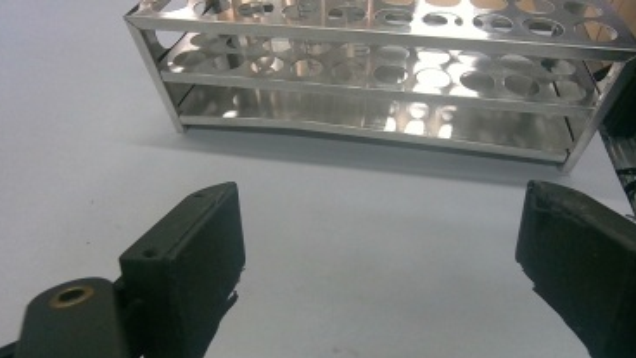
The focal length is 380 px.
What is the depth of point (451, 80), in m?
0.20
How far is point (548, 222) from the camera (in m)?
0.09
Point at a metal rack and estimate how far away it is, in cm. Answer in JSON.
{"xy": [451, 73], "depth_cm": 19.9}
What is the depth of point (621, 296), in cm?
7.0
